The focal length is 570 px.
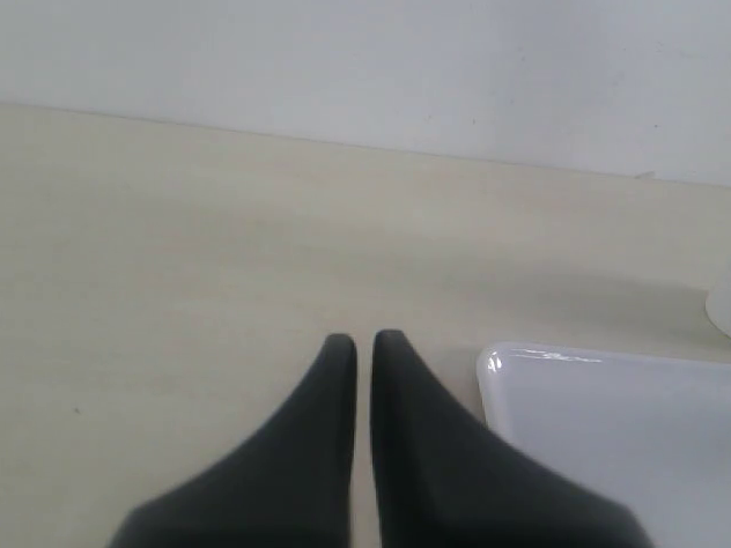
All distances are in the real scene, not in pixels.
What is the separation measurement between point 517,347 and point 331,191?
0.848 ft

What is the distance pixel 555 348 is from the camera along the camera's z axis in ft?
1.32

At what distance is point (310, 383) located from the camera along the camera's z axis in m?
0.09

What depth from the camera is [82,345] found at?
1.201 ft

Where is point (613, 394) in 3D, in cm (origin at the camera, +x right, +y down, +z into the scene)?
(16.4, 7.9, 38.3)

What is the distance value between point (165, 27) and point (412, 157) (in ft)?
0.98

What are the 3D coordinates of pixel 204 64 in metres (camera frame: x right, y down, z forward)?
(-0.174, -0.227, 0.609)

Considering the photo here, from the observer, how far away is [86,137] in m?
0.61

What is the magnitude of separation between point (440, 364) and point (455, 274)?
11.0 centimetres

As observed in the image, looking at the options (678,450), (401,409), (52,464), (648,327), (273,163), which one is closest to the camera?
(401,409)

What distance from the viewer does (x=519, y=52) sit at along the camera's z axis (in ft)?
1.93

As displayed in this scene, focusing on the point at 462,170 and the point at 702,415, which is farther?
the point at 462,170

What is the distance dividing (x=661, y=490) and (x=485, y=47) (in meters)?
0.44

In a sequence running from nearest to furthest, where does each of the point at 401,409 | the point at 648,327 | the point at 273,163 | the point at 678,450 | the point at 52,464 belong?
the point at 401,409 → the point at 52,464 → the point at 678,450 → the point at 648,327 → the point at 273,163

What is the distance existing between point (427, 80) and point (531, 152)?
151 mm

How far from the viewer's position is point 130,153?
1.938 ft

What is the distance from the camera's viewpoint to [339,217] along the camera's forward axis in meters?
0.53

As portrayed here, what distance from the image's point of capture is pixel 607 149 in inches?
25.77

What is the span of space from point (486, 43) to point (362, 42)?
12.8 cm

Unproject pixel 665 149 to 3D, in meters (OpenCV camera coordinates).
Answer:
(0.344, -0.143, 0.653)

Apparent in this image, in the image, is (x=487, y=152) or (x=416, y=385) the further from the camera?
(x=487, y=152)

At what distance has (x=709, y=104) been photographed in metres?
0.62
